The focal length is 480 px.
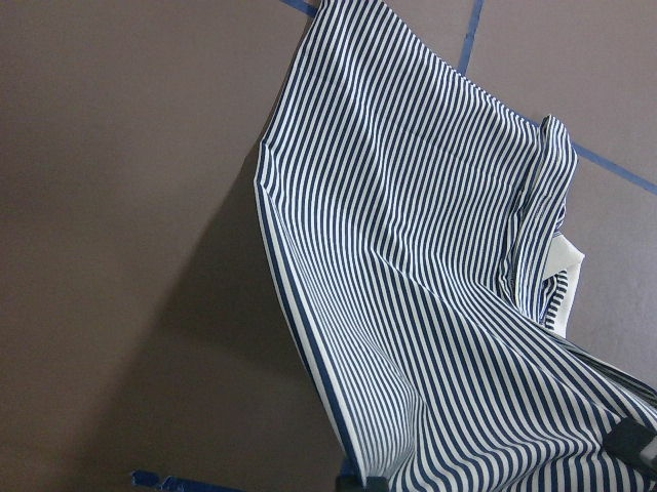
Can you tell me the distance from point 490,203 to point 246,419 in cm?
28.5

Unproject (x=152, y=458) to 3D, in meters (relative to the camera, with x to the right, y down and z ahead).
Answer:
(-0.127, 0.151, 0.343)

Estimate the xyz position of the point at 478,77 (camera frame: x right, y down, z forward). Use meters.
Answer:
(0.144, -0.165, 0.459)

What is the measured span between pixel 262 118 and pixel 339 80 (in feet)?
0.24

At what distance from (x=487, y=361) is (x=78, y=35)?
395 millimetres

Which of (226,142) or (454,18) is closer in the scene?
(226,142)

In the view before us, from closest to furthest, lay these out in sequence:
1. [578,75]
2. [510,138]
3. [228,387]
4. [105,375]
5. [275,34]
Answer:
[105,375]
[228,387]
[275,34]
[510,138]
[578,75]

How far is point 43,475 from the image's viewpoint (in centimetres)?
32.0

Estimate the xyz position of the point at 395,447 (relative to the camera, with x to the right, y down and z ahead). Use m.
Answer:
(0.029, 0.087, 0.209)

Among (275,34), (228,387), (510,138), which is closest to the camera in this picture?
(228,387)

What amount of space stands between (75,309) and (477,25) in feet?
1.43

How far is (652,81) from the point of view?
53.5cm

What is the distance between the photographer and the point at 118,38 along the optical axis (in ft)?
1.18

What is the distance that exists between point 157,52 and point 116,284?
180 mm

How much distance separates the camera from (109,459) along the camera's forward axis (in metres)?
0.34

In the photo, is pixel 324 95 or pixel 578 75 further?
pixel 578 75

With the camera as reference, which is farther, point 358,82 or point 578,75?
point 578,75

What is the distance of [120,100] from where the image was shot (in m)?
0.36

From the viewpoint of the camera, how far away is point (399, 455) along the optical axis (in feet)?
0.74

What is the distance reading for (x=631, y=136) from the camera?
0.52 m

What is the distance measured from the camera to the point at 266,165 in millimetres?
382

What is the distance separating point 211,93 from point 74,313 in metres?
0.19

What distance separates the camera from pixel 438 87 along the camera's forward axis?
0.43 metres
